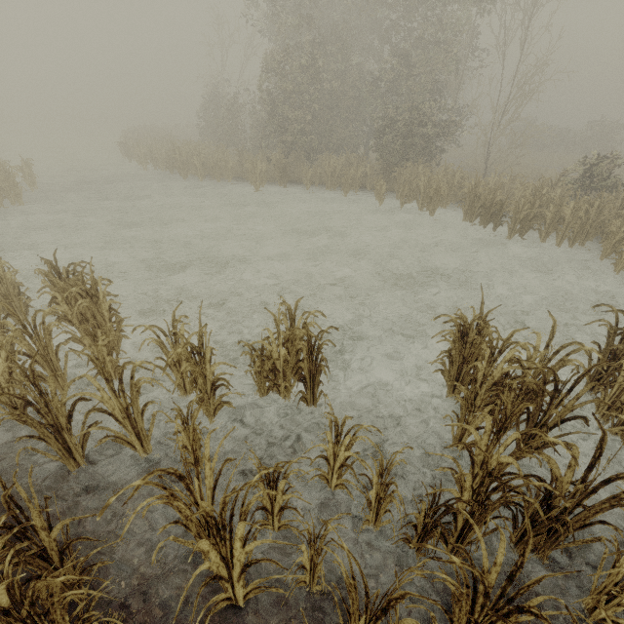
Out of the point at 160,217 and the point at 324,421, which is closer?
the point at 324,421

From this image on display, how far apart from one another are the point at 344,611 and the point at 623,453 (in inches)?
183

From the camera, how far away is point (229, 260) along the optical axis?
10.2m

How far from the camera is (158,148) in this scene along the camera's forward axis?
70.9 ft

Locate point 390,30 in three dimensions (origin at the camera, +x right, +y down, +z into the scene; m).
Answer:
(4.94, -17.72, 19.66)

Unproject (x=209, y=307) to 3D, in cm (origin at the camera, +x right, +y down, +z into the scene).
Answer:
(-258, -11, 784)

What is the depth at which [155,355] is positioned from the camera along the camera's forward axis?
6301 mm

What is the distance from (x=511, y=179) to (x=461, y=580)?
17.2 metres

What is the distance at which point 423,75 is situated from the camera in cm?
1653

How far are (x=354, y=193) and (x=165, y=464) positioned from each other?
1675 centimetres

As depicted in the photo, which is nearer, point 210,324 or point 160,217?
point 210,324

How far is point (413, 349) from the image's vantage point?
6582 millimetres

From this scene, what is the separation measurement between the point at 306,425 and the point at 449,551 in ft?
7.73

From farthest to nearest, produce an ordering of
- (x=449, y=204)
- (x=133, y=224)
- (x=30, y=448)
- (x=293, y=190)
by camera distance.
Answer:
1. (x=293, y=190)
2. (x=449, y=204)
3. (x=133, y=224)
4. (x=30, y=448)

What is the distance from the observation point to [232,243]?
11539 mm

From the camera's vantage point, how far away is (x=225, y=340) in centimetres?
674

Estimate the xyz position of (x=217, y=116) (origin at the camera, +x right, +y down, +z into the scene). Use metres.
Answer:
(-8.19, -17.02, 27.17)

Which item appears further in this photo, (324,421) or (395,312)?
(395,312)

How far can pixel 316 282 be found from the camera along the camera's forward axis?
9055 mm

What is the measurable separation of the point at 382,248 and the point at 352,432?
26.0 ft

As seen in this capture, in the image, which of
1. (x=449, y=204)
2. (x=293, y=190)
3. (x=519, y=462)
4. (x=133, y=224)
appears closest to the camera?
(x=519, y=462)

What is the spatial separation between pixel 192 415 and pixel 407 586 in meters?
3.03

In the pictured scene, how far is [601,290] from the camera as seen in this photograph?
881cm
